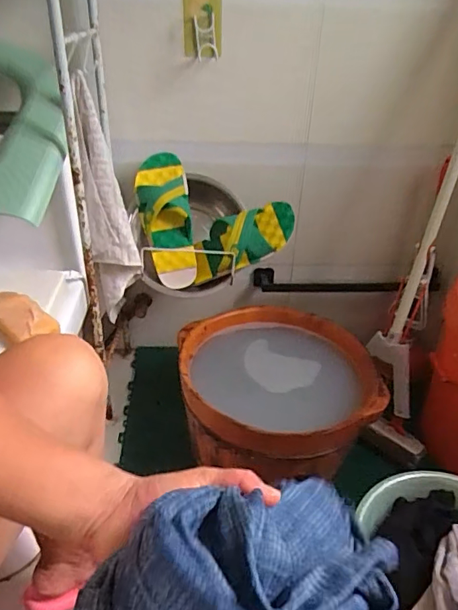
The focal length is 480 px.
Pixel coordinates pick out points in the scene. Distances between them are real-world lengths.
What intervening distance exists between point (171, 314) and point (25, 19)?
26.95 inches

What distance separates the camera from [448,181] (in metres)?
0.906

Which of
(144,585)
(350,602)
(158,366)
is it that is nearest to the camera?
(144,585)

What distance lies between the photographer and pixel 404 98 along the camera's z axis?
1.003 meters

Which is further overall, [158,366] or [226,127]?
[158,366]

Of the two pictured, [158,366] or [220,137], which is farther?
[158,366]

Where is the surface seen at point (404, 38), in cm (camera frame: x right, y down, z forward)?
(32.9, -50.1, 90.6)

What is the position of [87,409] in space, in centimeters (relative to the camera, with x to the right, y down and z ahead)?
(-13.8, 10.2, 47.2)

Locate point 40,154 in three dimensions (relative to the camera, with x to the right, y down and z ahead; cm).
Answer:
(-27.6, -22.1, 70.9)

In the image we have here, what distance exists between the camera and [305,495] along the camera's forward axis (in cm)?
36.8

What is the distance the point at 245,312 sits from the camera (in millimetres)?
1040

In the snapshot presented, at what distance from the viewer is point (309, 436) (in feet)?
2.542

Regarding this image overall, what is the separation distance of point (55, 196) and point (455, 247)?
2.861ft

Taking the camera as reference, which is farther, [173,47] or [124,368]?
[124,368]

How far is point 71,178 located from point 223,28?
1.227ft

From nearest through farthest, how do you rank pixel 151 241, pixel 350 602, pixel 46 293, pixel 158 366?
pixel 350 602, pixel 46 293, pixel 151 241, pixel 158 366

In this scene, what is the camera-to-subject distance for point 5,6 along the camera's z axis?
2.975ft

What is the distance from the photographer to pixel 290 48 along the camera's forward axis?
2.859 ft

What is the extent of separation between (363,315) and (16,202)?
2.628ft

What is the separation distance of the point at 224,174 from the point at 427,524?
750mm

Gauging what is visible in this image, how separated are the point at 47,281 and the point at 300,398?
0.515 metres

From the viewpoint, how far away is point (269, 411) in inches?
37.71

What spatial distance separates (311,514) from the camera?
355mm
